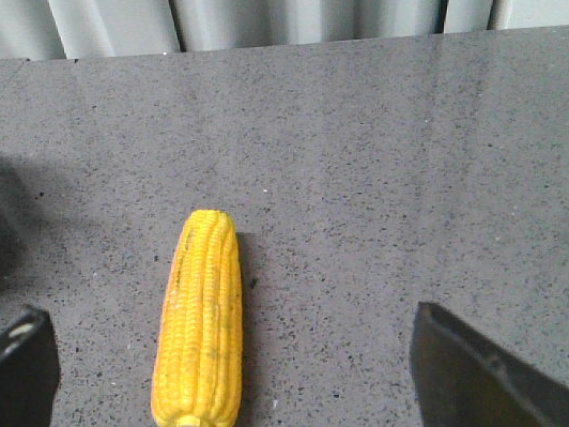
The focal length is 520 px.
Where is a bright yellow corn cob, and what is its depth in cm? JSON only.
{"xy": [197, 375], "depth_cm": 27.7}
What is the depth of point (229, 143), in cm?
49.7
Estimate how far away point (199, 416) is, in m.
0.269
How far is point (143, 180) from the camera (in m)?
0.475
